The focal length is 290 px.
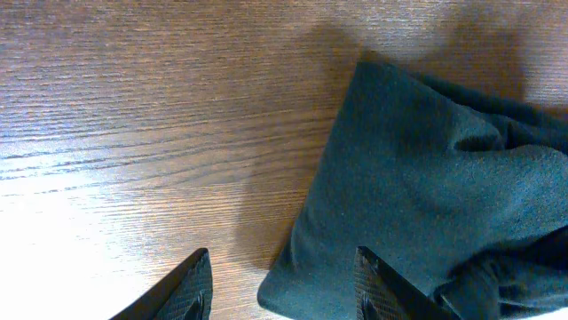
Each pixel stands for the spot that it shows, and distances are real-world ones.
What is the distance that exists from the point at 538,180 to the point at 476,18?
96 millimetres

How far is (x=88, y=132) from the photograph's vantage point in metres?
0.137

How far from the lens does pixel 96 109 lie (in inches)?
5.24

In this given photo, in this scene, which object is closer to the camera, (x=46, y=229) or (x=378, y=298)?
(x=378, y=298)

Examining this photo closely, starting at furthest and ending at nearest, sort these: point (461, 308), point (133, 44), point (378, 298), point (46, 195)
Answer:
point (461, 308)
point (46, 195)
point (133, 44)
point (378, 298)

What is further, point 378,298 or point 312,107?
point 312,107

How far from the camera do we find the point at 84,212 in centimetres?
15.5

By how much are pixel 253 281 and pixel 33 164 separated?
147 mm

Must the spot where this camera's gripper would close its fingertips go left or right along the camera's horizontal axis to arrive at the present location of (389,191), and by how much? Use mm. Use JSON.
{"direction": "right", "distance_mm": 60}

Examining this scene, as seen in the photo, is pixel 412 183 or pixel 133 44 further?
pixel 412 183

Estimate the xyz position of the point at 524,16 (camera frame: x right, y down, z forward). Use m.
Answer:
(0.133, -0.080, 0.159)

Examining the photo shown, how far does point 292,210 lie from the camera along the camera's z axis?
18.4 cm

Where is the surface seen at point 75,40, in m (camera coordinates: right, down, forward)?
(-0.088, -0.050, 0.120)

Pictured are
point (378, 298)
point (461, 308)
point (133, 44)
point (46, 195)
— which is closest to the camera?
point (378, 298)

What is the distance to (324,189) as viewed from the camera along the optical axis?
16.7cm

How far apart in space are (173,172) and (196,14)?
0.261 ft

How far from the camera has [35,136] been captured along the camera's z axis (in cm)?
13.2

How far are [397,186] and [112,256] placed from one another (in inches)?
6.77

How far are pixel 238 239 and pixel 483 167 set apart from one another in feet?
0.486

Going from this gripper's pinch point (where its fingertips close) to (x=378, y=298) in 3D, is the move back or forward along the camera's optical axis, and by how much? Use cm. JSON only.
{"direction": "back", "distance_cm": 2.4}

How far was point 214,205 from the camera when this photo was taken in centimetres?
17.0

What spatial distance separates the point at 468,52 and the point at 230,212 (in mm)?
165

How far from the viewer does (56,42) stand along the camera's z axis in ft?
0.388

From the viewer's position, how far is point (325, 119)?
0.527ft

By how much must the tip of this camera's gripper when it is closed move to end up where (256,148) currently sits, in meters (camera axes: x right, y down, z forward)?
(-0.015, -0.040, 0.064)

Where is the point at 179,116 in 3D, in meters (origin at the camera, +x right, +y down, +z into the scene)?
(-0.052, -0.022, 0.143)

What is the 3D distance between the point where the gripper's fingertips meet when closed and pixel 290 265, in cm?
9.5
